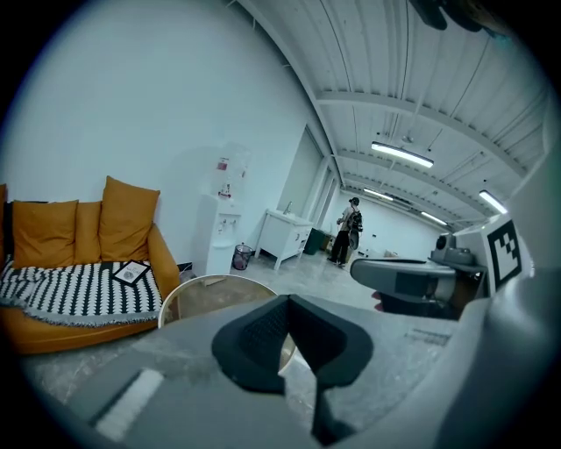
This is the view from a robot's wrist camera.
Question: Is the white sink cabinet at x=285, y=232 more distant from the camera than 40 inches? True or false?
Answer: True

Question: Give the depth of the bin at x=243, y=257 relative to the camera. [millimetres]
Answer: 1590

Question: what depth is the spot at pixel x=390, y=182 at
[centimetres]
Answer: 347.5

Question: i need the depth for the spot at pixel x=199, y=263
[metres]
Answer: 1.101

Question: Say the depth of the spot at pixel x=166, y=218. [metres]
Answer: 0.871

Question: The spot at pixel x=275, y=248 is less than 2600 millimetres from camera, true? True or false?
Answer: True

